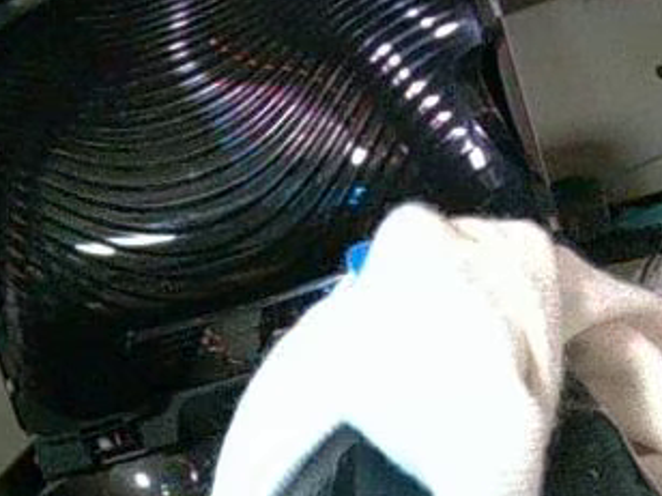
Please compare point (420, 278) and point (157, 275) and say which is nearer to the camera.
Point (420, 278).
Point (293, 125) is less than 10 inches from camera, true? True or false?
false
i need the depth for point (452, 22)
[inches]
24.2 inches from the camera.
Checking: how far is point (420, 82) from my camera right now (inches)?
It's roughly 24.4 inches from the lens.
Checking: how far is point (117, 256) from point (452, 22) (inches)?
About 11.7 inches apart.
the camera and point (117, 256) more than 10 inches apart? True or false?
true
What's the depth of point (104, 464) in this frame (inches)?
It's about 27.3 inches away.
